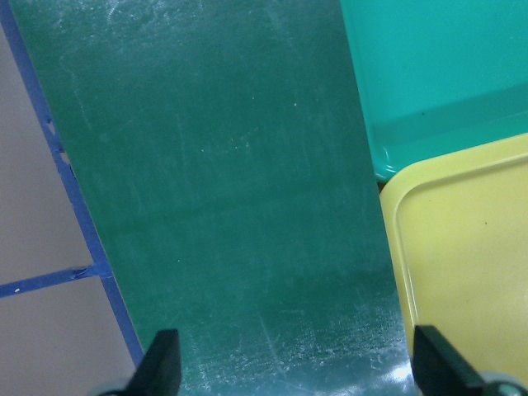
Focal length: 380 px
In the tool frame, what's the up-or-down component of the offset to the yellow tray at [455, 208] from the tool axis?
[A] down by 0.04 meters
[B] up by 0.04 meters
[B] up by 0.04 meters
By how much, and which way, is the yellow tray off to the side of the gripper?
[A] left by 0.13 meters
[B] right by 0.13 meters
[B] right by 0.13 meters
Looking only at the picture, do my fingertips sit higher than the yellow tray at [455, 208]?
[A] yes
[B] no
[B] no
